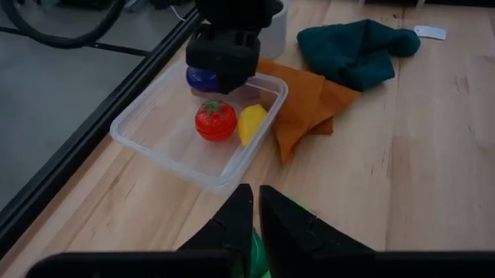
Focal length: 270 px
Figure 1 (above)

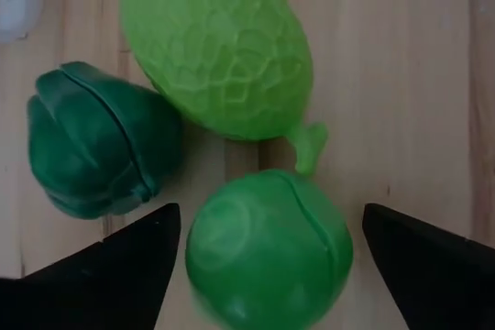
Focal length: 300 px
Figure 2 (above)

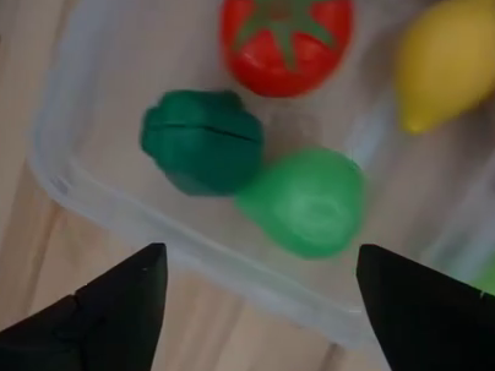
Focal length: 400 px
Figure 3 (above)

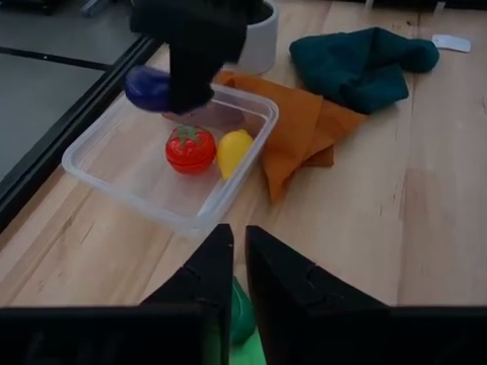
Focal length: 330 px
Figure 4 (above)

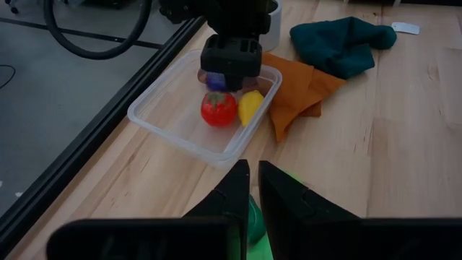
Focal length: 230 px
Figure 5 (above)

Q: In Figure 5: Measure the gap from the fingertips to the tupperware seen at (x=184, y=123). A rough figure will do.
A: 289 mm
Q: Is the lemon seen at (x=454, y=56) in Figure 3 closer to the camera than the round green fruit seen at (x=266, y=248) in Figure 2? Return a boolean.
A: false
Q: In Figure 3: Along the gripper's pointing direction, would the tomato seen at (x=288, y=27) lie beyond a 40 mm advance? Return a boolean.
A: true
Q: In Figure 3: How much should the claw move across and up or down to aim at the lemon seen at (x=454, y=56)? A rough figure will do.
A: 78 mm right, 55 mm up
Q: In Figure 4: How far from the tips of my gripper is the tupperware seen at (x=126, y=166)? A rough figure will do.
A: 307 mm
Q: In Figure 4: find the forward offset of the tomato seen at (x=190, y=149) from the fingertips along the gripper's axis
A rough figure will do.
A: 230 mm
